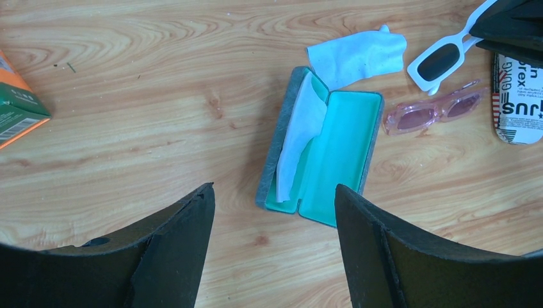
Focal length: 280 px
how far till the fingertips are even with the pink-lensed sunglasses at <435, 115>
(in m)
0.190 m.
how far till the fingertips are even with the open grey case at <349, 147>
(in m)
0.130 m.
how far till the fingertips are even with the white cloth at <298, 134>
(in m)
0.129 m.
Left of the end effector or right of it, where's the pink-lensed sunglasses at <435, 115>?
right
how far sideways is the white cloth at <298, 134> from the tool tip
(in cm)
For the white cloth at <298, 134>: 2.5 cm right.
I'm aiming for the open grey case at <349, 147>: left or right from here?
The open grey case at <349, 147>? right.
